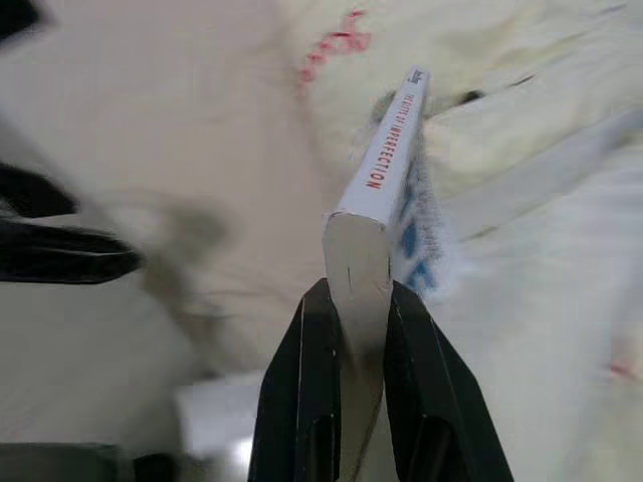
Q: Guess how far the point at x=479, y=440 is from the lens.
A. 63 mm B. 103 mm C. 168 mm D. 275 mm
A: A
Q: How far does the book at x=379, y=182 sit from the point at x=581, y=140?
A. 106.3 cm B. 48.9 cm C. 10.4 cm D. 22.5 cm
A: D
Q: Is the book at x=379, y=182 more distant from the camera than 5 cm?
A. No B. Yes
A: B
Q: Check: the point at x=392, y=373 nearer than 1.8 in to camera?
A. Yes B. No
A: B
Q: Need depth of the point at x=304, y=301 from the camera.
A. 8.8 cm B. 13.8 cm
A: A
